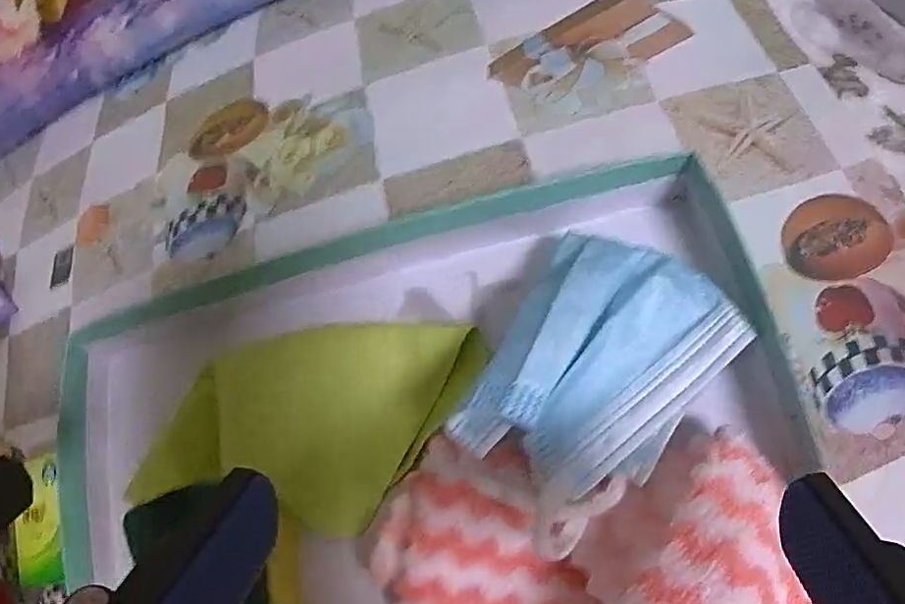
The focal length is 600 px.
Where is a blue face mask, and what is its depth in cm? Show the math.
Position in the image: (618, 338)
Edge pixels: (533, 469), (676, 260)
Apparent span = sqrt((676 - 533)^2 + (469 - 260)^2) = 253 px
Physical span: about 8.5 cm
Distance from the camera = focal length * physical span / apparent span = 600 * 8.5 / 253 = 20.2 cm
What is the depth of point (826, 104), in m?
0.25
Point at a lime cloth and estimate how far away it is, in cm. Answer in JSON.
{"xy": [329, 412], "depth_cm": 21.0}
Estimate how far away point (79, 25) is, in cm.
29.9
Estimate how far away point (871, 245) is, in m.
0.22
